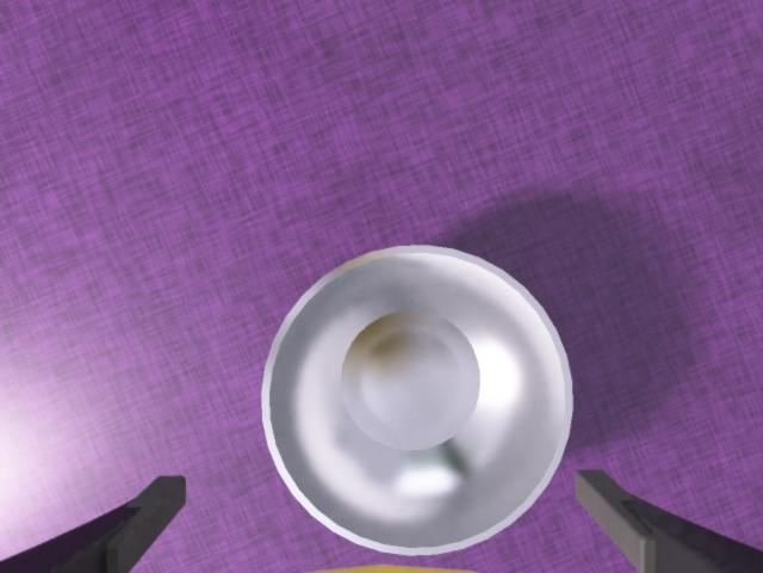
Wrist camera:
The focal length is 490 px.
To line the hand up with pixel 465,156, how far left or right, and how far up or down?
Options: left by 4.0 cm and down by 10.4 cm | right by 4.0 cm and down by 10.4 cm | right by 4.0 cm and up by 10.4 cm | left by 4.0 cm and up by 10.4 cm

right by 4.0 cm and up by 10.4 cm

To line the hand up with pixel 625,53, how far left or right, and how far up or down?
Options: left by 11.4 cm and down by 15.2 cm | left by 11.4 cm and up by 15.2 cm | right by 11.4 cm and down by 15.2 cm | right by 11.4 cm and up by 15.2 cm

right by 11.4 cm and up by 15.2 cm

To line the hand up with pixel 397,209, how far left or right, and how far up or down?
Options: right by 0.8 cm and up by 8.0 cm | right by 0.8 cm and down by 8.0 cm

right by 0.8 cm and up by 8.0 cm

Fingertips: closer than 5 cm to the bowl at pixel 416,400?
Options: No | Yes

No

